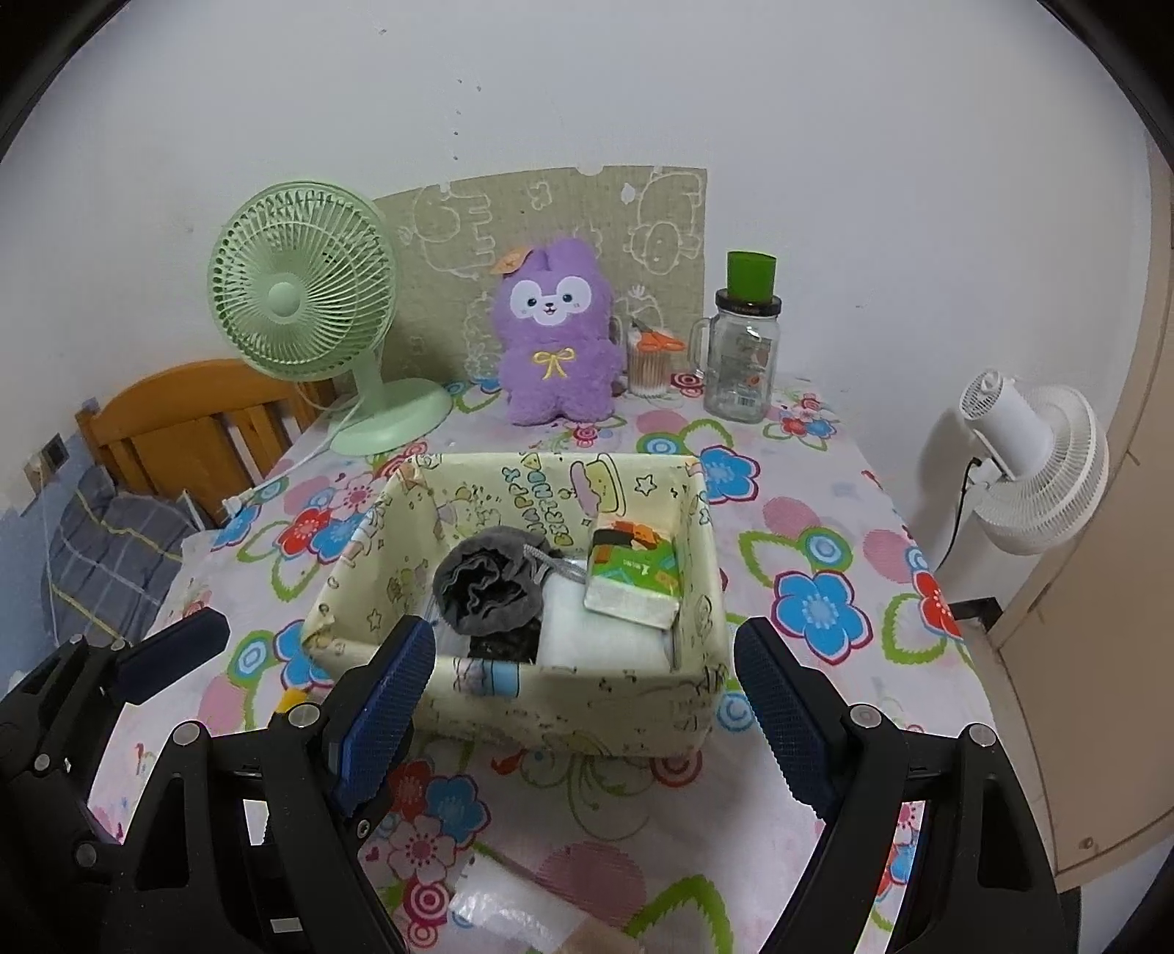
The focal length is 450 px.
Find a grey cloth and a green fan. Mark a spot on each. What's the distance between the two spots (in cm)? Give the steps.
Grey cloth: pixel (486, 588), depth ≈ 25.1 cm
Green fan: pixel (303, 263), depth ≈ 30.6 cm
Gap in the image plane ≈ 32.9 cm
Depth gap = 30.6 - 25.1 = 5.5 cm
Straight-line distance = √(gap in the image plane² + depth gap²) = √(32.9² + 5.5²) = 33.4 cm
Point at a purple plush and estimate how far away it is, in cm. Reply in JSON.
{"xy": [552, 310], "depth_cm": 45.9}
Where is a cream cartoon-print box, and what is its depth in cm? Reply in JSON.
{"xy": [438, 498], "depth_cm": 30.5}
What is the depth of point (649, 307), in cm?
54.5
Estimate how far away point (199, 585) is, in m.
0.328
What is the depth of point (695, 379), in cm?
57.2
